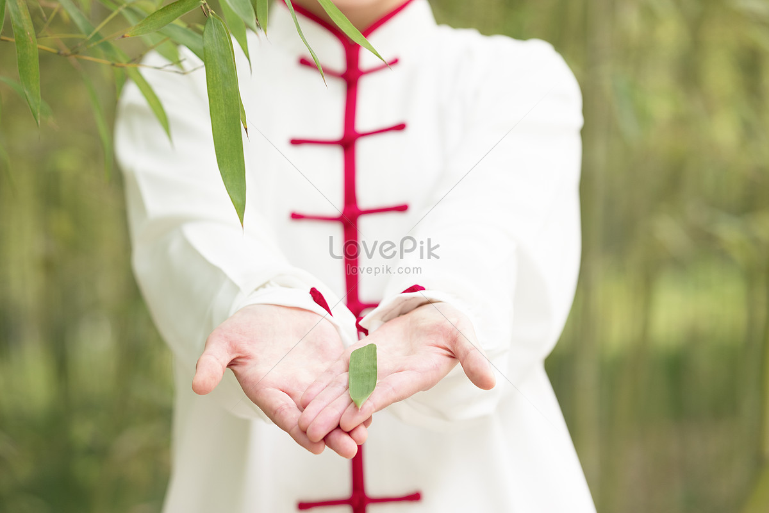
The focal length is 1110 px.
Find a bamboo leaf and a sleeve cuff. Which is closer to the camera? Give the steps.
Bamboo leaf: pixel (224, 108), depth ≈ 75.7 cm
Sleeve cuff: pixel (300, 299), depth ≈ 84.8 cm
Comparison: 75.7 < 84.8
Answer: bamboo leaf
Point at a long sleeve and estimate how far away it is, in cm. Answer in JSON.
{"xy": [499, 226], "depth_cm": 88.7}
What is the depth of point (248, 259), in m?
0.883
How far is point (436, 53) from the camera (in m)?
1.008
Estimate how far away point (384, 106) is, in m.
0.982
